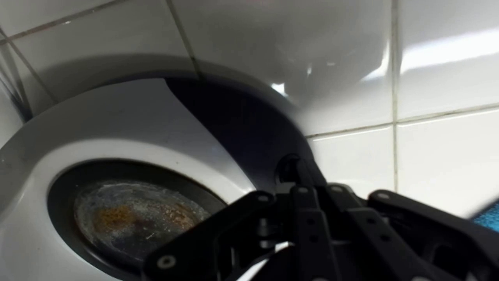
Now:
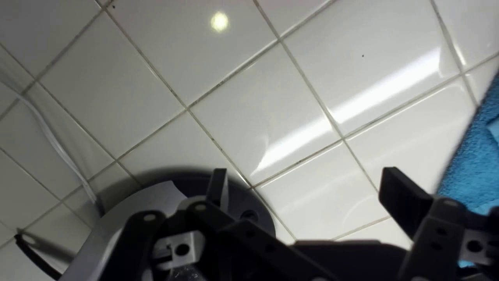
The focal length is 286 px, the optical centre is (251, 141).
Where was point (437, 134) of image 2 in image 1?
out of view
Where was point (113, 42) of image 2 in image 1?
out of view
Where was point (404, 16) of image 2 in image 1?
out of view
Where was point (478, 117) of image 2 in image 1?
out of view
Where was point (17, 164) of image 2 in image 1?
out of view
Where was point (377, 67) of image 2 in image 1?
out of view
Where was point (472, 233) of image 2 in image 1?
on the gripper
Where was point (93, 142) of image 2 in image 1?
out of view
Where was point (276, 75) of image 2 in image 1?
out of view
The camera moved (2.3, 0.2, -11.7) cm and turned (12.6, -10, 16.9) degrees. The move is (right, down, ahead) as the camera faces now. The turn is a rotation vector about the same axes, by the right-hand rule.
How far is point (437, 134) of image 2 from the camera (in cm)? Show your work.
In image 1: out of view, so can't triangulate
Estimated depth ~ 26.7 cm
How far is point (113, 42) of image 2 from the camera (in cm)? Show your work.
In image 1: out of view, so can't triangulate
Estimated depth ~ 26.4 cm
